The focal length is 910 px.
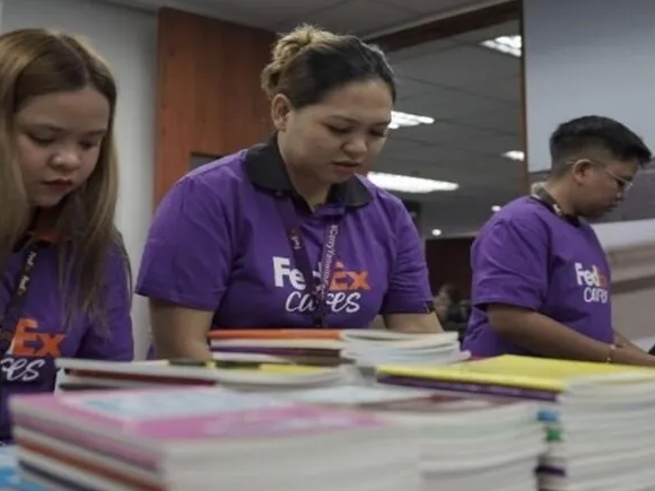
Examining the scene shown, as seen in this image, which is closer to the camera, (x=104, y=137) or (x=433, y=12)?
(x=104, y=137)

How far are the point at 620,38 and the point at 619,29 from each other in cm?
5

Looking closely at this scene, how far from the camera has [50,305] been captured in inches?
50.6

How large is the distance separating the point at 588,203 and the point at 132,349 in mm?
1352

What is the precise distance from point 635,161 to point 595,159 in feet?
0.39

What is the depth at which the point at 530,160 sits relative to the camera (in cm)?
462

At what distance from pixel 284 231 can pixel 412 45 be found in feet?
13.5

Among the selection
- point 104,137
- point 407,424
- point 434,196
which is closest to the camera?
point 407,424

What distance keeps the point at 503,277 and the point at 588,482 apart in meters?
1.43

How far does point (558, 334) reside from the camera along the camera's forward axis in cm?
209

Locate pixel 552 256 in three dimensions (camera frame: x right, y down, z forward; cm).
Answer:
(55, 3, 219)

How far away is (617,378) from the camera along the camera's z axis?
2.52 feet

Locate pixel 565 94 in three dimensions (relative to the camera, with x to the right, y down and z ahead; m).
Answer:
(1.18, -0.75, 4.50)

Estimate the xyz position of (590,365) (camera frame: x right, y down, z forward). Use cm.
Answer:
(27, 12, 92)

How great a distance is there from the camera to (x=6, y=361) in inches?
48.2

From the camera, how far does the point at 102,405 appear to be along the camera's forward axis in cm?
60

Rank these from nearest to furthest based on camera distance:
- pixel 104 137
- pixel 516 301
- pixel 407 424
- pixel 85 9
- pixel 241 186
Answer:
pixel 407 424
pixel 104 137
pixel 241 186
pixel 516 301
pixel 85 9

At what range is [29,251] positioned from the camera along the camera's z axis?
1.29m

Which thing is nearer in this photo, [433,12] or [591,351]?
[591,351]

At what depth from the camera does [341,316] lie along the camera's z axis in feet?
5.15

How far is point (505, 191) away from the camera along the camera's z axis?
11.7m

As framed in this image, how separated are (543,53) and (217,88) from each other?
6.11 feet

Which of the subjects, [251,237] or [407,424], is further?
[251,237]
